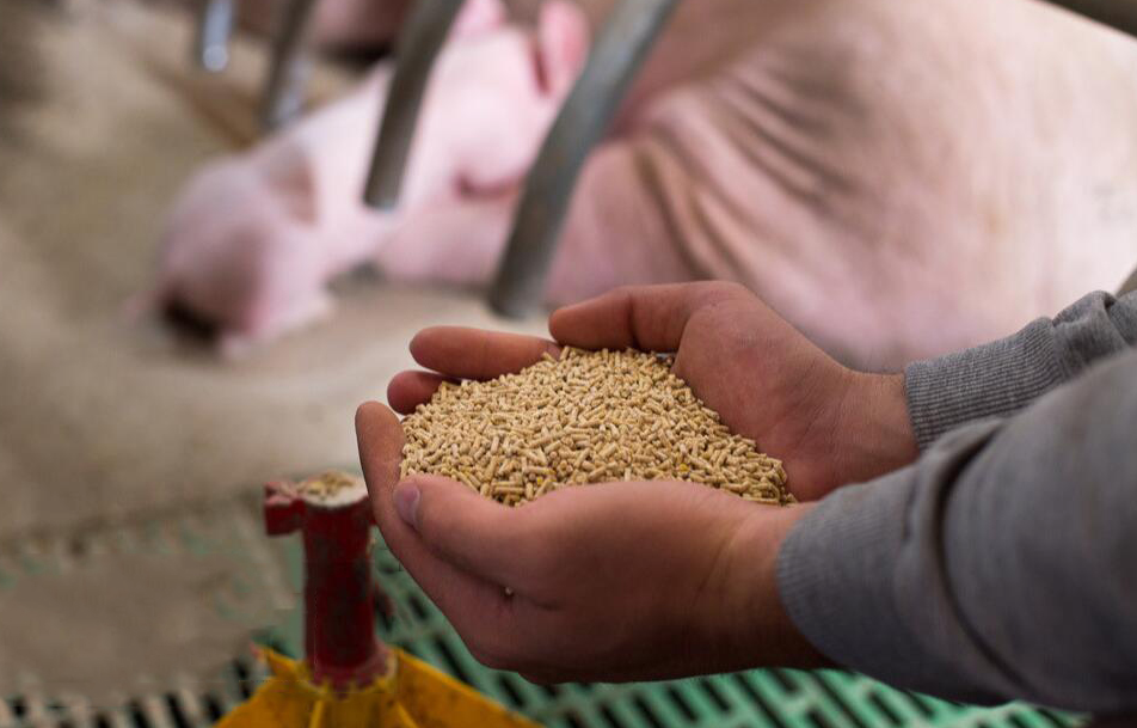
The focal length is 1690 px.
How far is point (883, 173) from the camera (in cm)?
78.4
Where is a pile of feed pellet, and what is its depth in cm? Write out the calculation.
Position in the image: (582, 430)
Edges: (403, 423), (779, 463)
Size in pixels = sqrt((779 - 403)**2 + (463 - 423)**2) = 378 px
Actual size ~ 13.0 cm
Distance = focal length * actual size / size in pixels = 1690 * 13.0 / 378 = 58.1 cm
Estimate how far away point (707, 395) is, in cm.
60.6
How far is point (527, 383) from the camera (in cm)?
59.9
